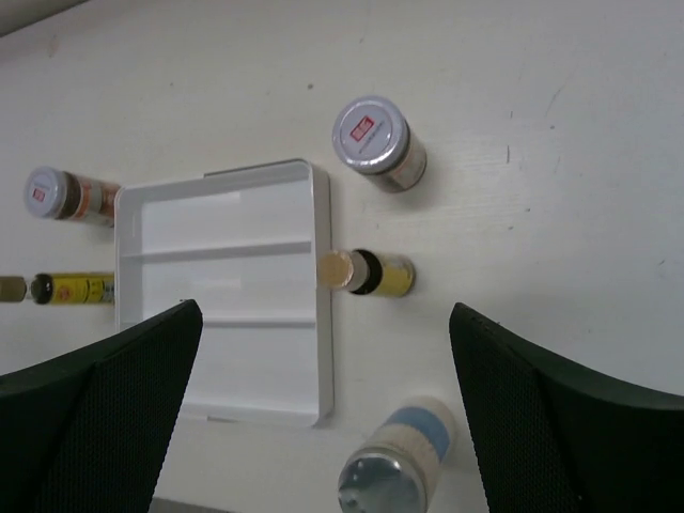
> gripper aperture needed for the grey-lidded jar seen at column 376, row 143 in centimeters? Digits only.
5
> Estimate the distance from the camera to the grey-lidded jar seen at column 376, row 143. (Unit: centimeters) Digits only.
34
